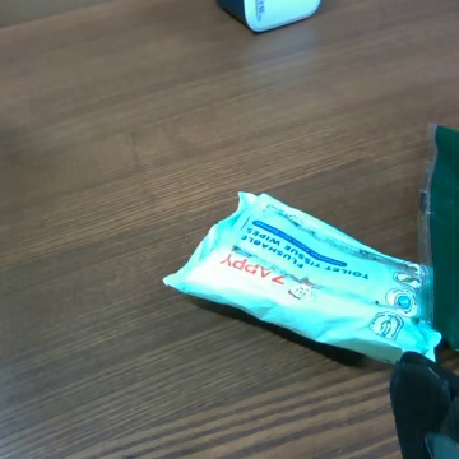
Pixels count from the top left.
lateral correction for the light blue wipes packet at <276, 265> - Right: 4.4cm.
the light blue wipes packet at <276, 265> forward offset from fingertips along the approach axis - 9.6cm.
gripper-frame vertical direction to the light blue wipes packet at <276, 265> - Down.
